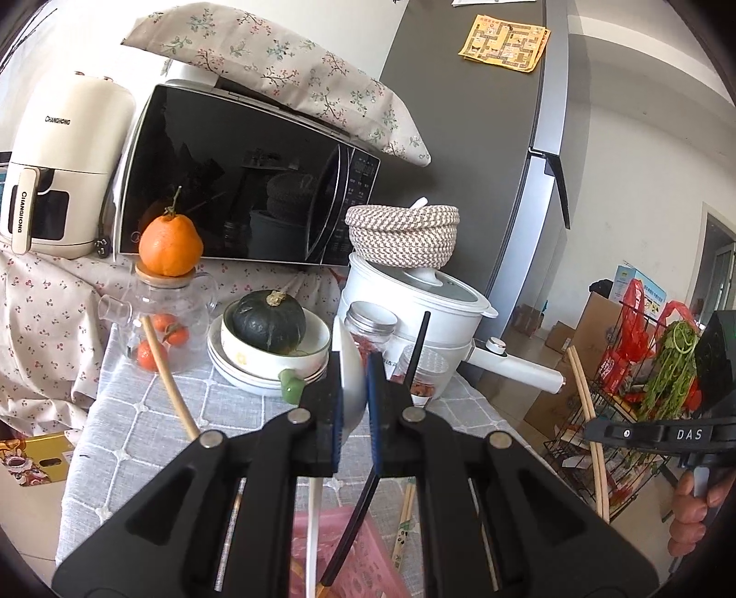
How far do you reckon the white ceramic soup spoon at (351, 391) is from the tall two-door refrigerator at (459, 160), in cm? Approx. 65.5 cm
is the camera less than 10 cm away from the surface at (264, 70)
Answer yes or no. No
Camera distance of the tall two-door refrigerator at (459, 160), in cm? Approx. 59.9 cm
The surface at (462, 215) is how far from the camera, in cm? Approx. 60.5 cm
I wonder if the white ceramic soup spoon at (351, 391) is further away from the camera than the surface at (172, 146). Answer yes or no. No
Between the surface at (127, 215) and the surface at (462, 215), what's the distance, in cm? Approx. 64.5 cm
